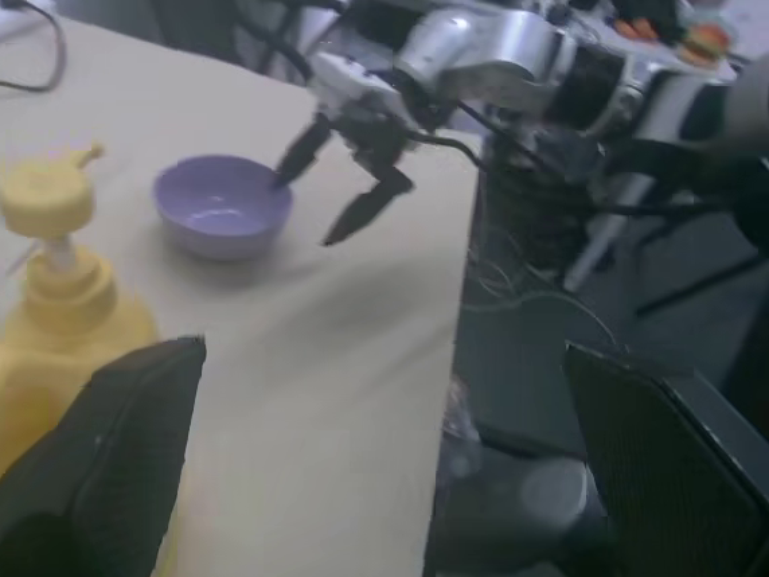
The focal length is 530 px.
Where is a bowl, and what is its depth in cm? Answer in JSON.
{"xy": [222, 211], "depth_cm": 49.6}
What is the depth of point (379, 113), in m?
0.372
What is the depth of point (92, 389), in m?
0.072
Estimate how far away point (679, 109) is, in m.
0.360
